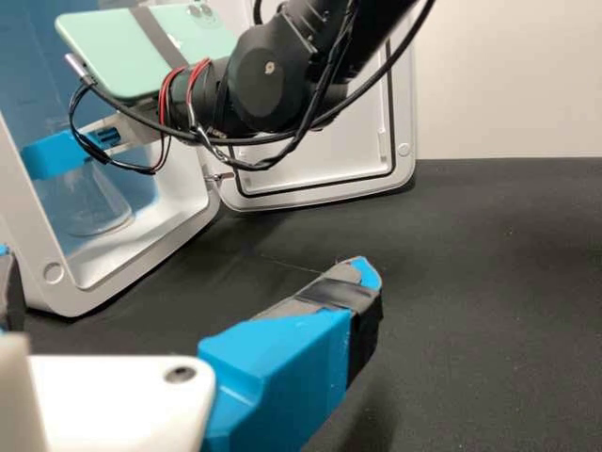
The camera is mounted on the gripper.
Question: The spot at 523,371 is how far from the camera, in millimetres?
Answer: around 266 millimetres

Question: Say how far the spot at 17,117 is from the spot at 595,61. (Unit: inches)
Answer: around 28.3 inches

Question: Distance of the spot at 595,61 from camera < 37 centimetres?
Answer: nope

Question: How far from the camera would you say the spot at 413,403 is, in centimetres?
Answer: around 25.6 centimetres

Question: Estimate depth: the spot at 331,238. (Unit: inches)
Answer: around 18.5 inches

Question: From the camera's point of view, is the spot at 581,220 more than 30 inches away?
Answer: nope

